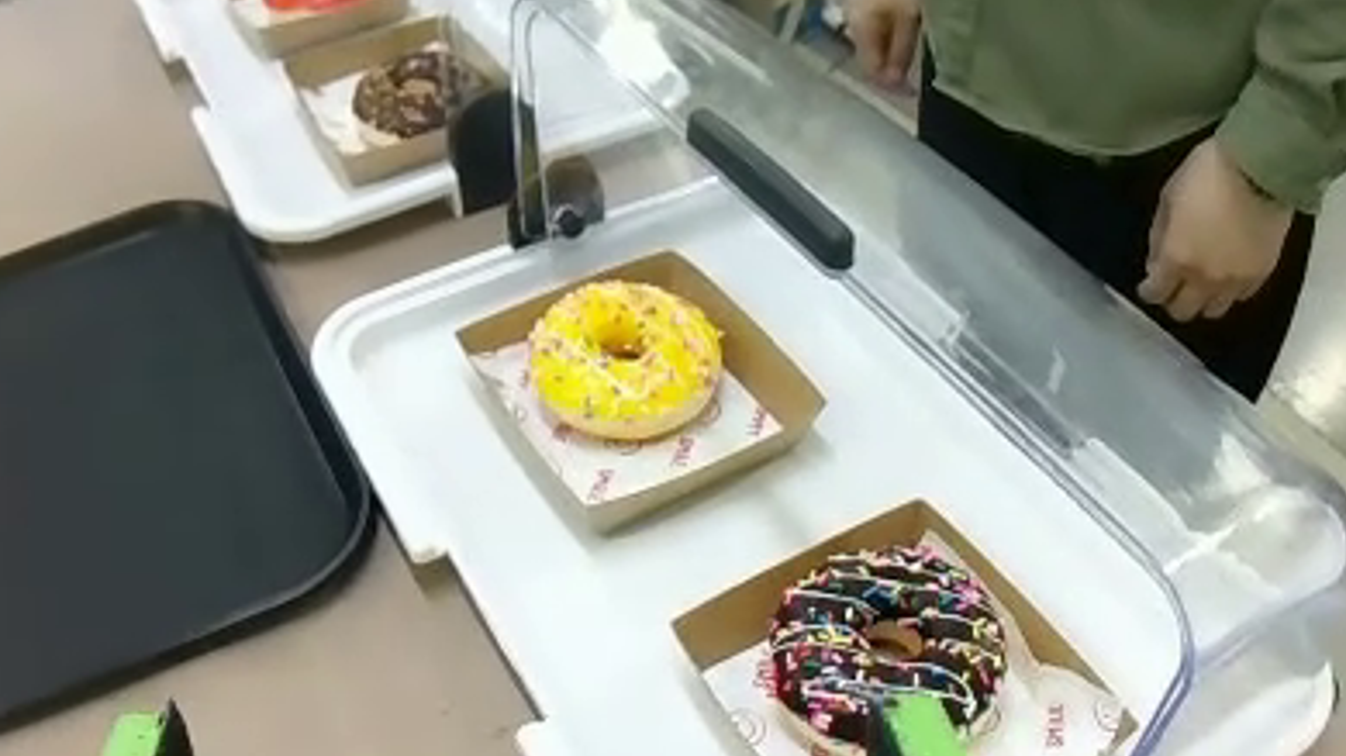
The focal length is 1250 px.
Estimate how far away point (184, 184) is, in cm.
79.9
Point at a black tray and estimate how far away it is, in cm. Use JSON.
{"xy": [105, 474], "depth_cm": 60.5}
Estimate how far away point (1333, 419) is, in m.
1.595
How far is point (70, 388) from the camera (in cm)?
65.4
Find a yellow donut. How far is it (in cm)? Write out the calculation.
Pixel: (626, 360)
Endpoints: (533, 362), (719, 362)
Size in the image = 719 - 533 = 186 px
Actual size ≈ 8.9 cm
Distance = focal length * actual size / size in the image = 1250 * 8.9 / 186 = 59.8 cm
